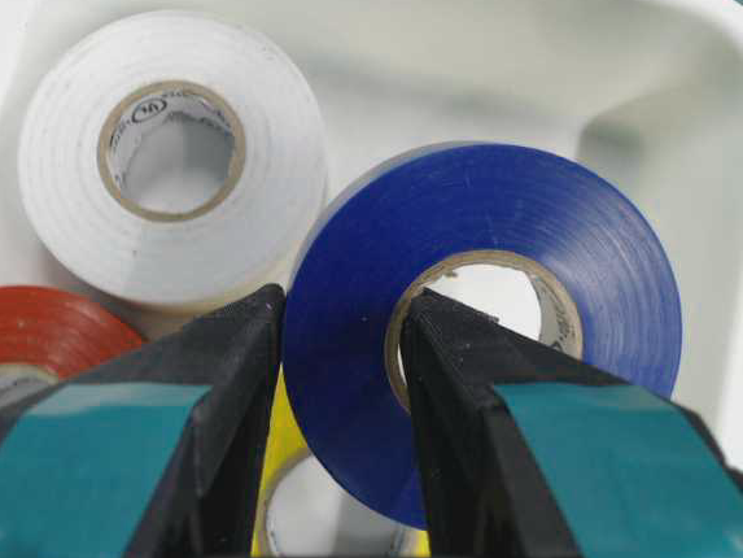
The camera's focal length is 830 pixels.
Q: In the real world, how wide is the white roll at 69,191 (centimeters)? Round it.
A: approx. 8 centimeters
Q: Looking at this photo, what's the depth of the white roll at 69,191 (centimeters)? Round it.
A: approx. 20 centimeters
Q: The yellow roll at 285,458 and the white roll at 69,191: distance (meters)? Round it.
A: approx. 0.08 meters
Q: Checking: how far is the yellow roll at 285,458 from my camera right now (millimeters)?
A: approx. 189 millimeters
